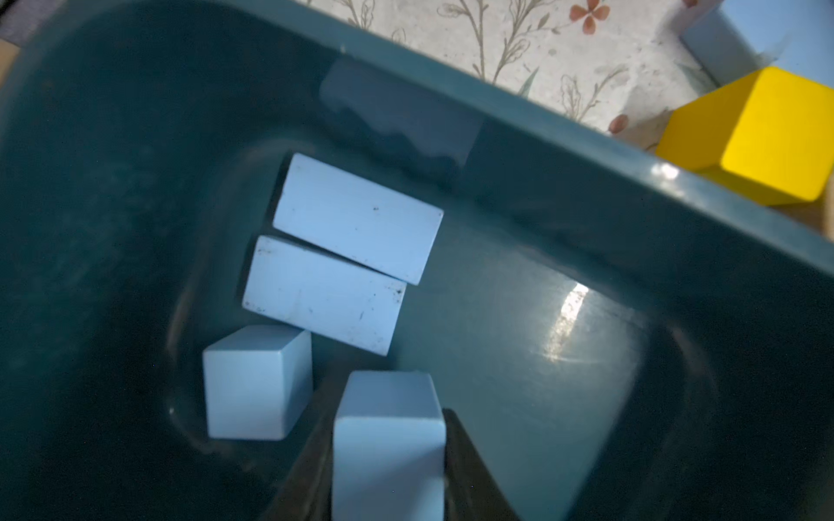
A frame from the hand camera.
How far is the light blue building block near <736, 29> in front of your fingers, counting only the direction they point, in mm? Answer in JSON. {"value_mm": 58}
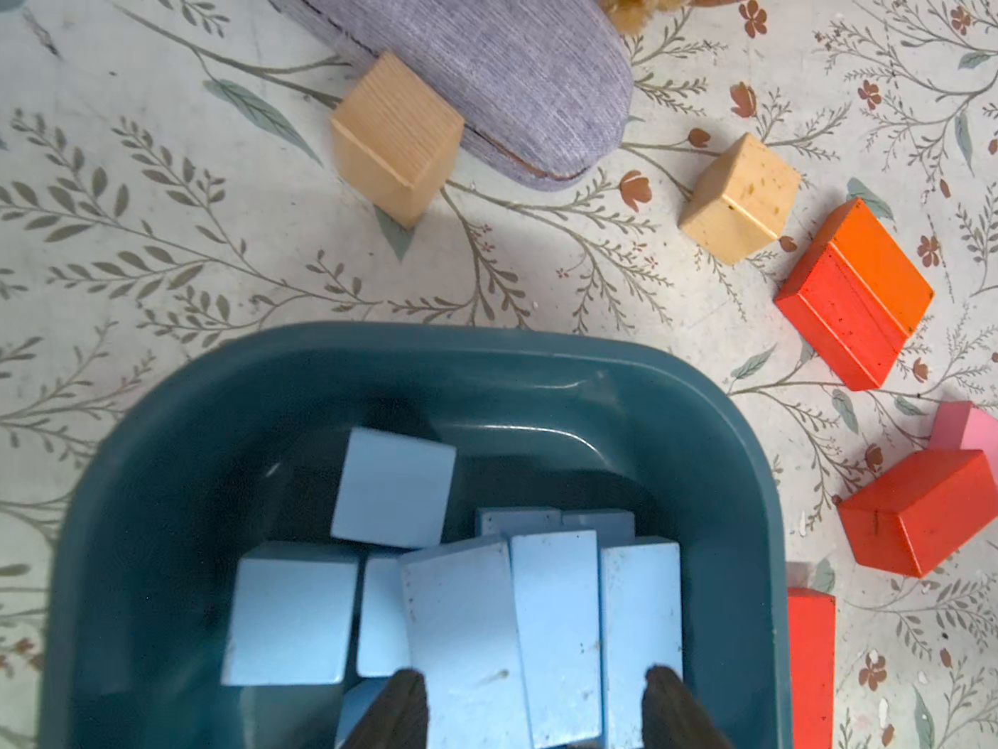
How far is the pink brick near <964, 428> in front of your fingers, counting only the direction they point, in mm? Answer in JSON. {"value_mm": 130}
